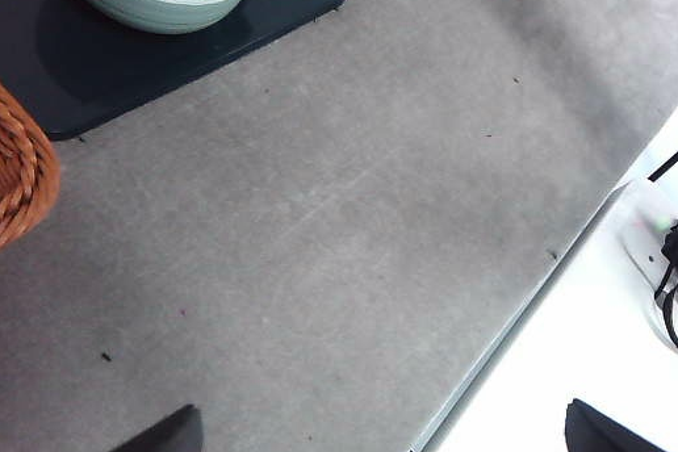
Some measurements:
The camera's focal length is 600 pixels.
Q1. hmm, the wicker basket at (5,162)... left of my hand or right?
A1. Left.

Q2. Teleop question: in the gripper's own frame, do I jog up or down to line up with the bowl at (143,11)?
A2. Up.

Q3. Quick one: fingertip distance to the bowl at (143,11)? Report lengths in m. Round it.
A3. 0.29 m.

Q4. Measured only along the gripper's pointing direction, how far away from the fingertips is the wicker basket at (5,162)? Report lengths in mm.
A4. 152 mm.

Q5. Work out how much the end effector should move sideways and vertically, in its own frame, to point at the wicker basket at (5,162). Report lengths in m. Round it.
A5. 0.16 m to the left, 0.03 m up.

